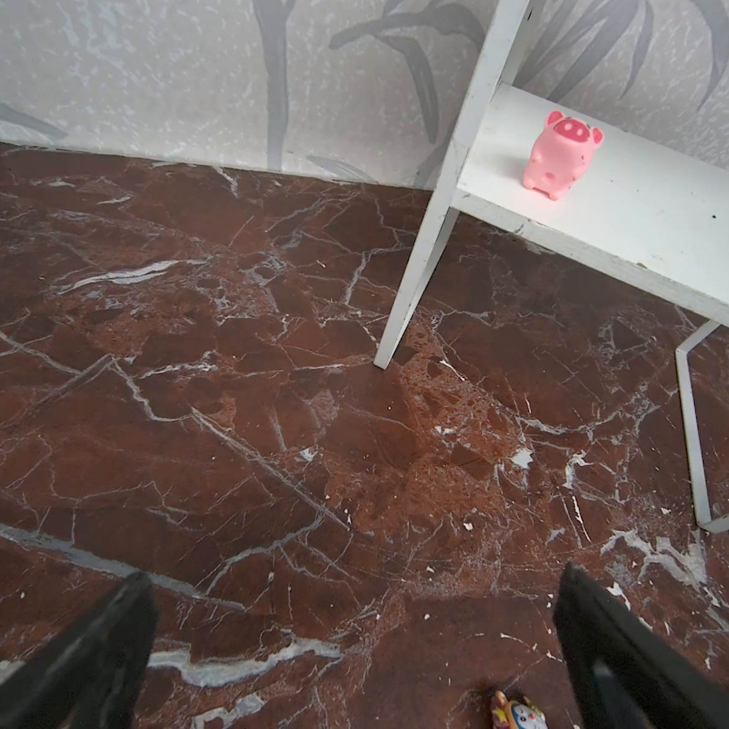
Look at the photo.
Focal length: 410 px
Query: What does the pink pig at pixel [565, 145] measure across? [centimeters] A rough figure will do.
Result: 3 centimeters
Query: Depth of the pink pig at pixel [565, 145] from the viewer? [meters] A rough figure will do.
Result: 0.21 meters
